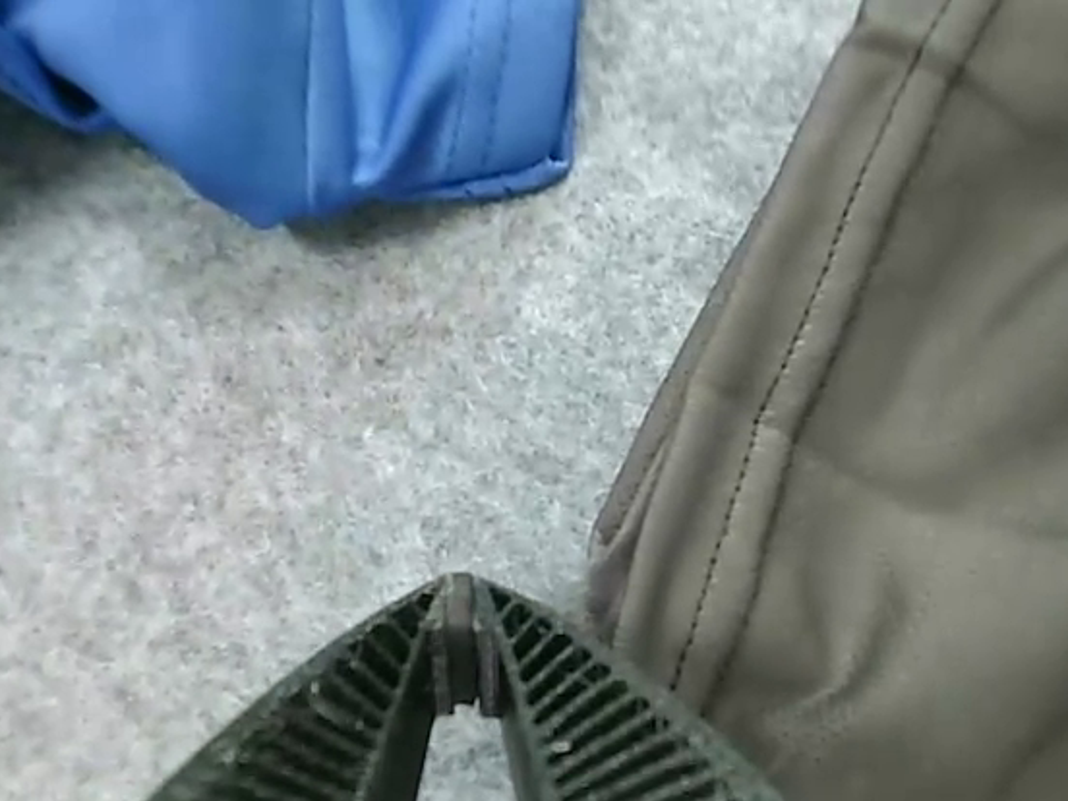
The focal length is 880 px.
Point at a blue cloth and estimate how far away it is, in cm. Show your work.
Pixel: (339, 99)
Edge pixels: (39, 114), (573, 114)
Size in pixels = 573 - 39 = 534 px
Actual size ≈ 8.8 cm
Depth = focal length · actual size / size in pixels = 880 · 8.8 / 534 = 14.5 cm
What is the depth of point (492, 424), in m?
0.144
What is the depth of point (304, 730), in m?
0.094
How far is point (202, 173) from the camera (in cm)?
13.4
